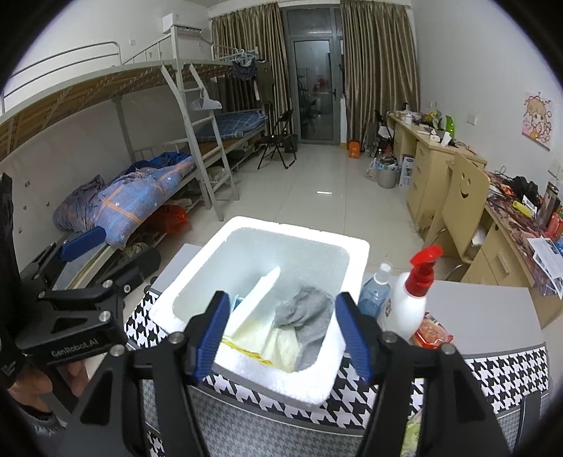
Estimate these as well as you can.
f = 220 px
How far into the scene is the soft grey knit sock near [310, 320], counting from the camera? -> 28.6 centimetres.
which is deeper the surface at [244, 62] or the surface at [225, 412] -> The surface at [244, 62].
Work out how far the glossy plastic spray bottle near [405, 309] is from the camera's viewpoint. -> 18.4 centimetres.
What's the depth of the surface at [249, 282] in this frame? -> 30.5 centimetres.
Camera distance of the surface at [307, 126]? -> 339.0 centimetres.
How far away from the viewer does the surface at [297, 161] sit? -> 290.6 centimetres.
